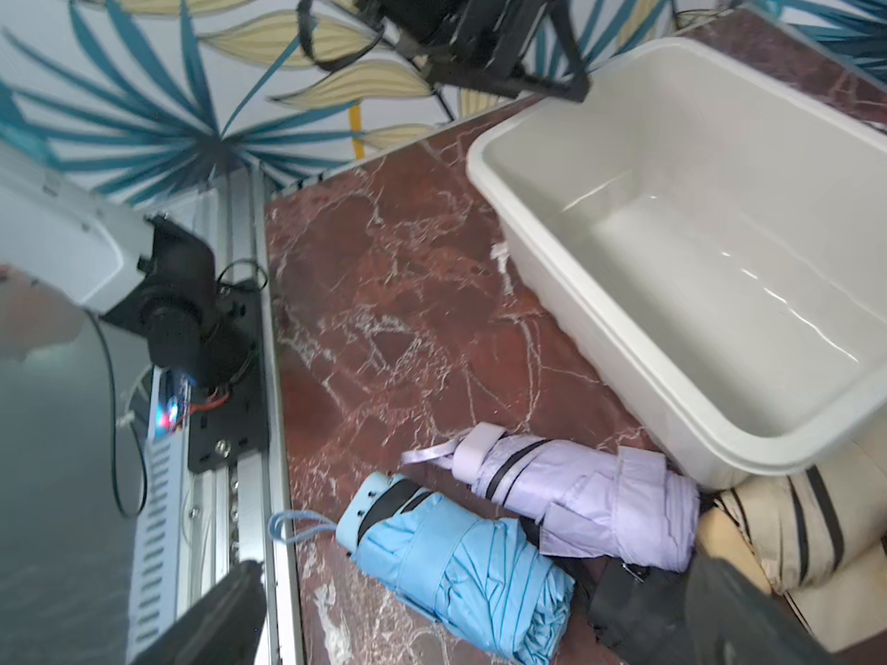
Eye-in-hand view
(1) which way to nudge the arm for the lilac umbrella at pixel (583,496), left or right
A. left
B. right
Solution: B
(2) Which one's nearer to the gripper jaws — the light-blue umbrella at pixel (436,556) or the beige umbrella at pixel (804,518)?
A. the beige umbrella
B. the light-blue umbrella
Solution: B
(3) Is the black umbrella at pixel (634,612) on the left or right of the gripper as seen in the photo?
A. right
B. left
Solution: A
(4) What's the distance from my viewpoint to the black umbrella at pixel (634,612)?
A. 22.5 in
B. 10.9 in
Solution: B
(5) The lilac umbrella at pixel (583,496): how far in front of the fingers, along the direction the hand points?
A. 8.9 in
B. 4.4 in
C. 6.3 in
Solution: C
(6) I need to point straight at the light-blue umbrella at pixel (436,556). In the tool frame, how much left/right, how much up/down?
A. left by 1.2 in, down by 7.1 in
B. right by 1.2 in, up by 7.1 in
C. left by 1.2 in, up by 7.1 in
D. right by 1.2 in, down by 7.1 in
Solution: A
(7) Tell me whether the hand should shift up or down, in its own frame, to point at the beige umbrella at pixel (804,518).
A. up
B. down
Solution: B
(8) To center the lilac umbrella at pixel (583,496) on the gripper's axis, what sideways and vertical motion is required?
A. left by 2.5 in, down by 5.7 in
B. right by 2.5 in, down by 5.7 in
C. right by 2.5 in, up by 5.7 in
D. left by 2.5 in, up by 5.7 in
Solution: B
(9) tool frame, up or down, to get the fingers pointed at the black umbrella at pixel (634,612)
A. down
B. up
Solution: A
